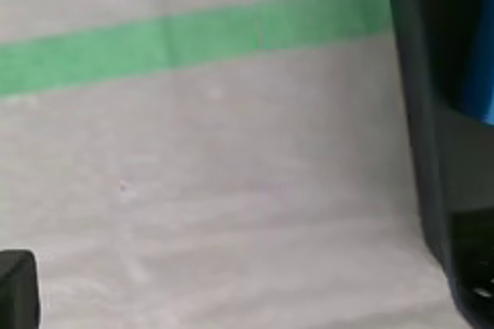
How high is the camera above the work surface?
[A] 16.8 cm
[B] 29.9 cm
B
